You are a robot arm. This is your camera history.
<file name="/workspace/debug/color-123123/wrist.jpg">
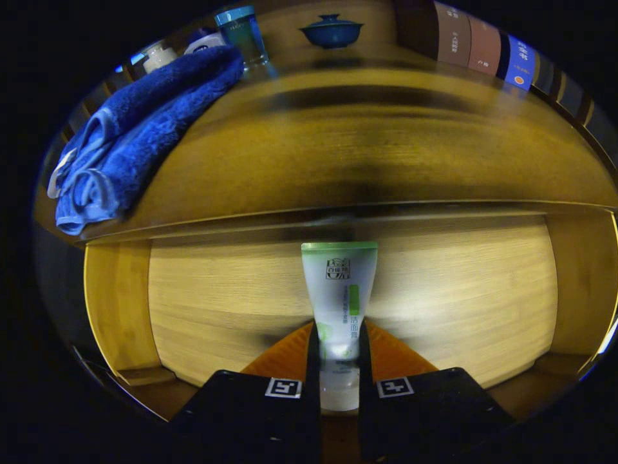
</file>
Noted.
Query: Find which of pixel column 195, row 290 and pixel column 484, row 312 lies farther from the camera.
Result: Pixel column 195, row 290
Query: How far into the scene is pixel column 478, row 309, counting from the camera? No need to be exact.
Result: Around 10 cm
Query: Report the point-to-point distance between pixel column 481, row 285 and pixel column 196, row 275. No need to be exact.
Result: Around 20 cm
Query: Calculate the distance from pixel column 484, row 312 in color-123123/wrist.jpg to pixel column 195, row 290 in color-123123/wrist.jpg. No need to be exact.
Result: Around 21 cm
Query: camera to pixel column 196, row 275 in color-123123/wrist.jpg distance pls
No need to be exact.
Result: Around 14 cm
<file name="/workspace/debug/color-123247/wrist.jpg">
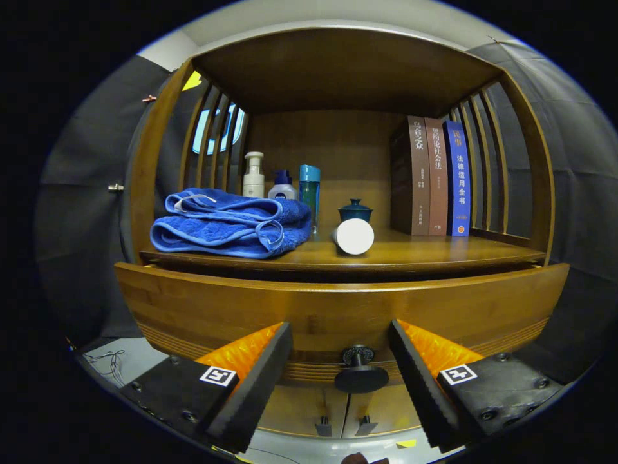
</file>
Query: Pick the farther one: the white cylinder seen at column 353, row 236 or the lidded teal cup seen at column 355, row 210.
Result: The lidded teal cup
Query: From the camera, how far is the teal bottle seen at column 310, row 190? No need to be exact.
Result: Around 38 cm
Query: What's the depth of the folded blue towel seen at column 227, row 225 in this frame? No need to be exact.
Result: Around 20 cm
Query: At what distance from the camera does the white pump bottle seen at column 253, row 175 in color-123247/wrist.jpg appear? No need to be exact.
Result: Around 40 cm
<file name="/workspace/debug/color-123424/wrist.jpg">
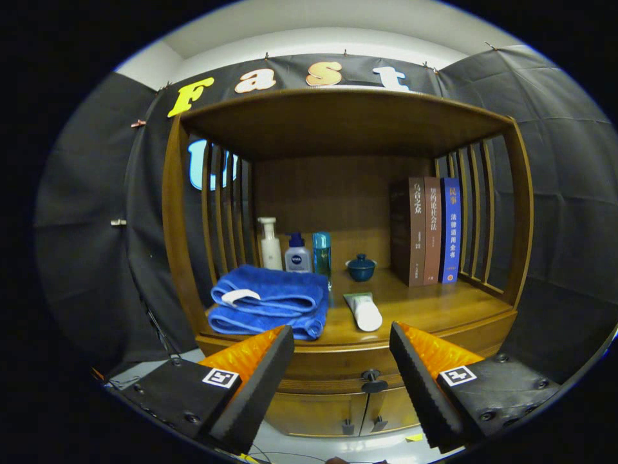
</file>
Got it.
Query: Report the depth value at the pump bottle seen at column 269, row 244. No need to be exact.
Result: Around 46 cm
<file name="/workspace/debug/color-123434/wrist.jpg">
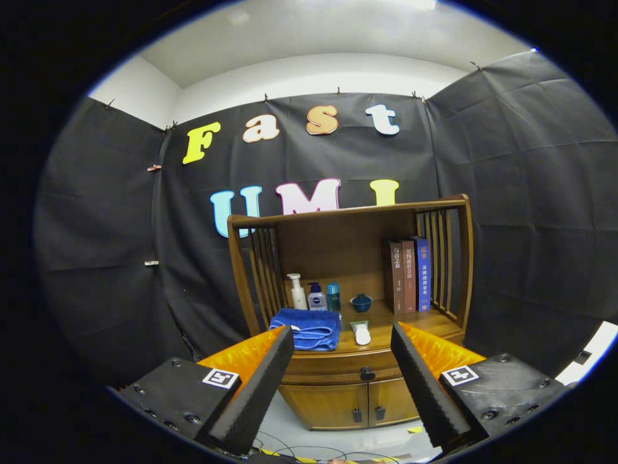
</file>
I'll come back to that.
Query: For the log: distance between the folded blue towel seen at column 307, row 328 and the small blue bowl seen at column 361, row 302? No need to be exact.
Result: Around 25 cm
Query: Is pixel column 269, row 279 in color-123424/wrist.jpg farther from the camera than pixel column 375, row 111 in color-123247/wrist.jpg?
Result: No
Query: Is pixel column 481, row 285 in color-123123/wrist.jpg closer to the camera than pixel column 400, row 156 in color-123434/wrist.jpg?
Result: Yes
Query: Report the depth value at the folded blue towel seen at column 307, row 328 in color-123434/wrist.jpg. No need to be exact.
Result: Around 49 cm
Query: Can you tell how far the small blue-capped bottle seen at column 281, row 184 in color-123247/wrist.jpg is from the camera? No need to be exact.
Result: Around 41 cm
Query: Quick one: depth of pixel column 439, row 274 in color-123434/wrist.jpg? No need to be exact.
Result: Around 58 cm
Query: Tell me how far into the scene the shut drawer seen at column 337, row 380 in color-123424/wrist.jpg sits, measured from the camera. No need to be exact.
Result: Around 24 cm
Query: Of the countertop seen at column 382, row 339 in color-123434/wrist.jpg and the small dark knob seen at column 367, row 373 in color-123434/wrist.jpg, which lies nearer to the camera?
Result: The small dark knob
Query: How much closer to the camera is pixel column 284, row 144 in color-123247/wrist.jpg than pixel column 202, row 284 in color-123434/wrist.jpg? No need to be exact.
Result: 64 cm
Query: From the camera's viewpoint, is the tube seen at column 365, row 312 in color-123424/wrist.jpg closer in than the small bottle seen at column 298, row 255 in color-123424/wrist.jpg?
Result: Yes
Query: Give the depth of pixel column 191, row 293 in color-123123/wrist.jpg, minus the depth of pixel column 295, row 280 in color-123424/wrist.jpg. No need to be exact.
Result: -22 cm
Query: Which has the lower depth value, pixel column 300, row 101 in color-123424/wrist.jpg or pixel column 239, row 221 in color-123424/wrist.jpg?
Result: Pixel column 300, row 101 in color-123424/wrist.jpg
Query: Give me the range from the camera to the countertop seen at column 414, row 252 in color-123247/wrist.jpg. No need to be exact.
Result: Around 21 cm
